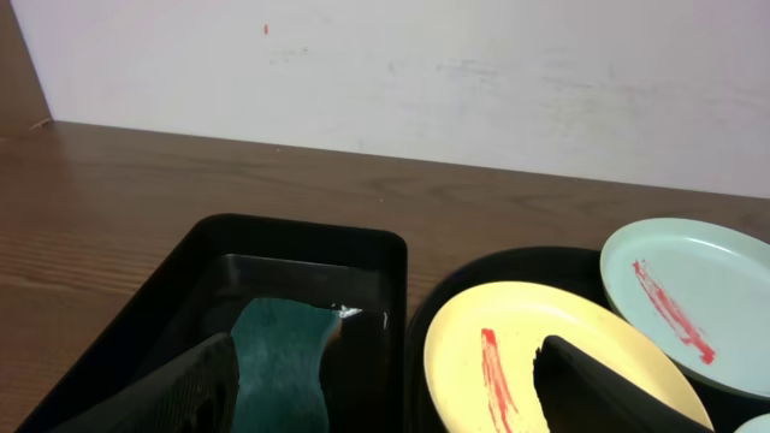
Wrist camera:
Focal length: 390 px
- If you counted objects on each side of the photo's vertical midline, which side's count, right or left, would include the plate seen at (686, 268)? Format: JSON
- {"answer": "right"}
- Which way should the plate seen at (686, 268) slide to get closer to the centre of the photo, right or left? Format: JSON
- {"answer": "left"}
